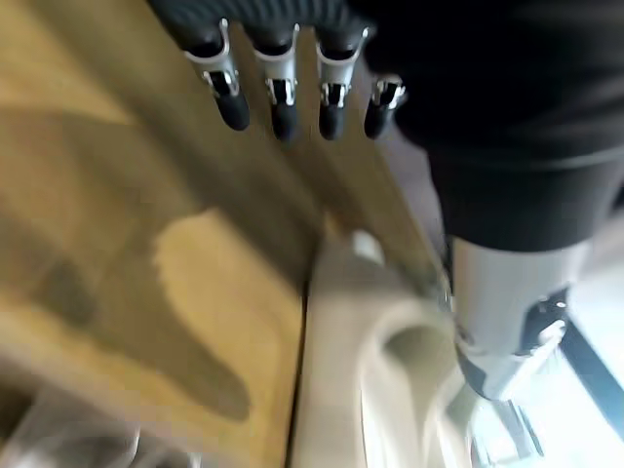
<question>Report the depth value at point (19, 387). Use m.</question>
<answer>About 0.095 m from the camera.</answer>
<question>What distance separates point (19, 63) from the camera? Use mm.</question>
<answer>That's 120 mm.</answer>
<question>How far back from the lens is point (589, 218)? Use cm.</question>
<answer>Its depth is about 7.0 cm.</answer>
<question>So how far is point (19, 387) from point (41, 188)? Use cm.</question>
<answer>Around 7.0 cm, point to point.</answer>
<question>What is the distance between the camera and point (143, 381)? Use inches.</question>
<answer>Estimated at 4.8 in.</answer>
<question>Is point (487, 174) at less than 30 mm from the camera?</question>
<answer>nope</answer>
